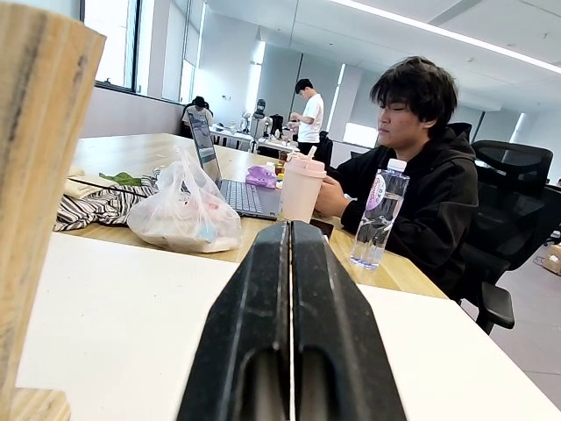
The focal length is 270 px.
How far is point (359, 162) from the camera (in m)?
1.004
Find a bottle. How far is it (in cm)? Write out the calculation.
Pixel: (390, 183)
Endpoints: (363, 267), (398, 160)
Size in pixels = √((398 - 363)² + (267 - 160)²) = 113 px
Physical size ≈ 23.1 cm
Distance from the camera = focal length · physical size / size in pixels = 270 · 23.1 / 113 = 55.2 cm
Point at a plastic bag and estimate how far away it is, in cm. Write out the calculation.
Pixel: (188, 217)
Endpoints: (158, 191), (228, 249)
Size in pixels = √((228 - 158)² + (249 - 191)²) = 91 px
Physical size ≈ 16.4 cm
Distance from the camera = focal length · physical size / size in pixels = 270 · 16.4 / 91 = 48.7 cm
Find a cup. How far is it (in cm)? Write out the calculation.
Pixel: (304, 174)
Endpoints: (283, 186), (318, 190)
Size in pixels = √((318 - 283)² + (190 - 186)²) = 35 px
Physical size ≈ 7.9 cm
Distance from the camera = focal length · physical size / size in pixels = 270 · 7.9 / 35 = 60.9 cm
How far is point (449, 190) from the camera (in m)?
0.747
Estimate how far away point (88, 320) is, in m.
0.282
